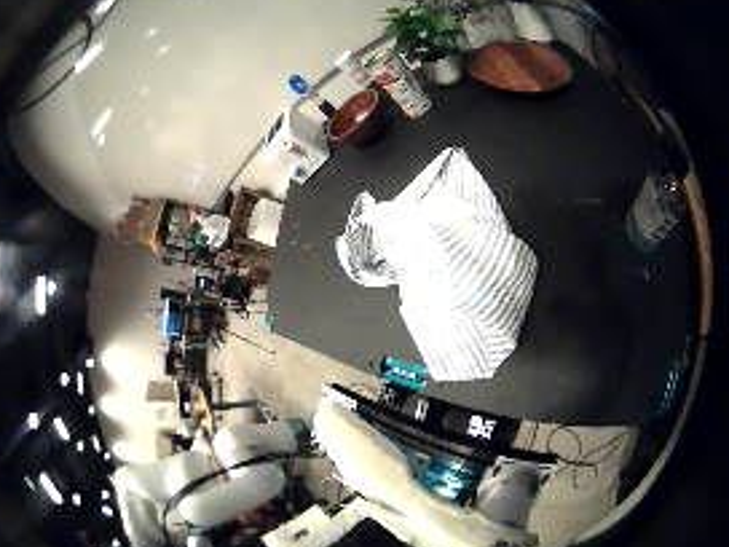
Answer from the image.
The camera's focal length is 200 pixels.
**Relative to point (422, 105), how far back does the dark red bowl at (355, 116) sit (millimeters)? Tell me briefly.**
Around 143mm deeper.

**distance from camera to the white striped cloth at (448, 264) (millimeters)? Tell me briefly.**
About 240mm.

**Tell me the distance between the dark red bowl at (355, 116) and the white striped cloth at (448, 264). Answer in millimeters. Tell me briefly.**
That's roughly 592mm.

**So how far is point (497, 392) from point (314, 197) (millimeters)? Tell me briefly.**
It comes to 703mm.

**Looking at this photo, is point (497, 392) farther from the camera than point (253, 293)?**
nope

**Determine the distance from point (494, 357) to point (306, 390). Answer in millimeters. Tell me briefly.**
I get 1885mm.

